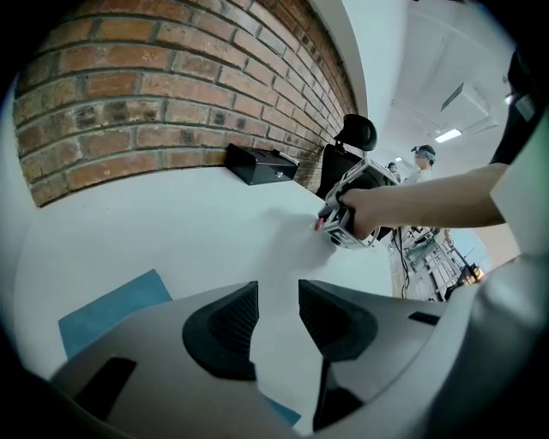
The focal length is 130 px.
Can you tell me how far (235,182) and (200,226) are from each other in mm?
196

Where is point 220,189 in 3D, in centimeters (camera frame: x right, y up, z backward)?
(-13.5, 7.1, -29.7)

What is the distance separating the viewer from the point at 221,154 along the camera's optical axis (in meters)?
0.375

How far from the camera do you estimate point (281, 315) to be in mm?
135

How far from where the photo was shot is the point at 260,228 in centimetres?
24.2

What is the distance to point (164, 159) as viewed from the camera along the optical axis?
24.9cm

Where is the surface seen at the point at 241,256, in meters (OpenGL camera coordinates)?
(-0.051, -0.056, -0.180)

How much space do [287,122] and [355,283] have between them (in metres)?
0.623

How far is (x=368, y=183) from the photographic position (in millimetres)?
200

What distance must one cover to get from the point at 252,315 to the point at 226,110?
17.63 inches

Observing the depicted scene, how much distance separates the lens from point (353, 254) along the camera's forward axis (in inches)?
11.32

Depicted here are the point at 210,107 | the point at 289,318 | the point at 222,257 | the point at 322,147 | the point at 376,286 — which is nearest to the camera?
the point at 289,318

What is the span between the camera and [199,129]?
273 mm

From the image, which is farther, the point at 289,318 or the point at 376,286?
the point at 376,286

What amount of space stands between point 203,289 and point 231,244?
7.6 centimetres

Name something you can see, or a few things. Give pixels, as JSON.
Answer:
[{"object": "notebook", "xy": [111, 304]}]

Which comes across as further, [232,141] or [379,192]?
[232,141]

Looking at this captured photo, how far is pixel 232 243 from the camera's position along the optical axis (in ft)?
0.632
